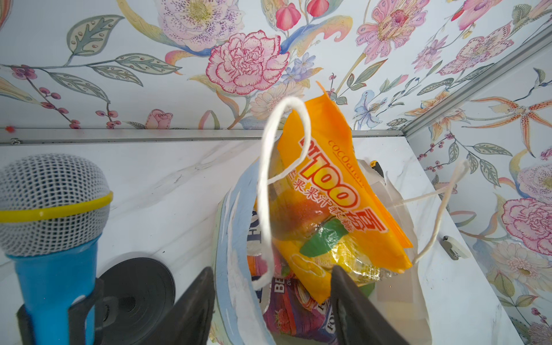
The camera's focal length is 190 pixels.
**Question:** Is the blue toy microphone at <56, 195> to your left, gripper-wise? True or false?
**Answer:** True

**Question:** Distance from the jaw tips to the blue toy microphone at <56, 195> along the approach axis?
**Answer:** 2.5 centimeters

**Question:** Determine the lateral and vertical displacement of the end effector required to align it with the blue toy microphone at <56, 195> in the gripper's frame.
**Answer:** 11.3 centimeters left, 3.0 centimeters up

